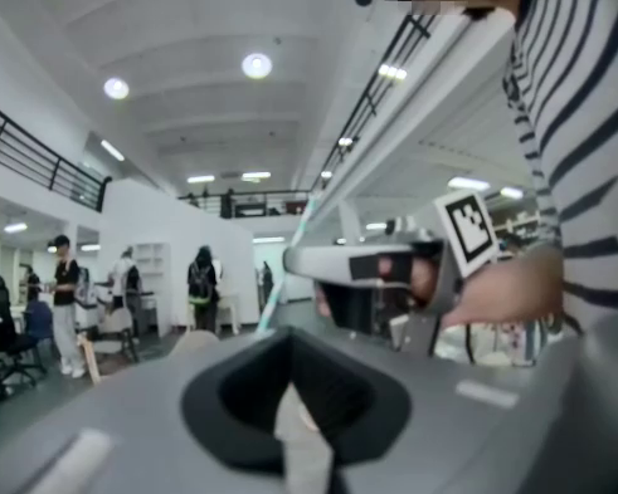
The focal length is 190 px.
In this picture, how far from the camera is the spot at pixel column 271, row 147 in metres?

6.45 m

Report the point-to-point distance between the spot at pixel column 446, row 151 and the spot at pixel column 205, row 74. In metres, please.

5.37 m

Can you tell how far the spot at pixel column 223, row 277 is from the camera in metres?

3.57 m

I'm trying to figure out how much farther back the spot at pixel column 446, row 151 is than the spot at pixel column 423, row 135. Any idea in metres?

0.58 m

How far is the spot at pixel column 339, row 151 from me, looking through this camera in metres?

3.57 m

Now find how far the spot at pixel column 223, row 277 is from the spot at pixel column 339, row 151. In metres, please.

3.47 m

